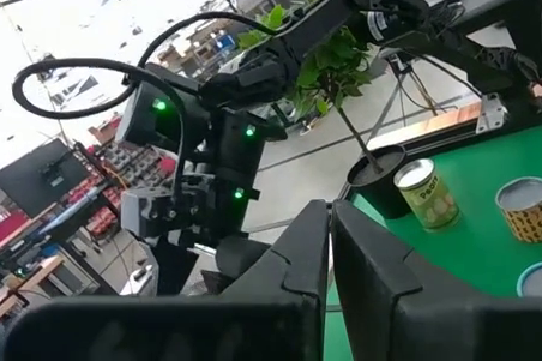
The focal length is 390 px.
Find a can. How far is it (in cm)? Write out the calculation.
Pixel: (419, 182)
Edge pixels: (408, 163), (444, 227)
Span in the image = sqrt((444 - 408)^2 + (227 - 163)^2) = 73 px
Real span ≈ 11.4 cm
Depth = focal length * real span / span in the image = 390 * 11.4 / 73 = 60.9 cm
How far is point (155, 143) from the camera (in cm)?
33.2
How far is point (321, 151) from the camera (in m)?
3.804
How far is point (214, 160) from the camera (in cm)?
35.6
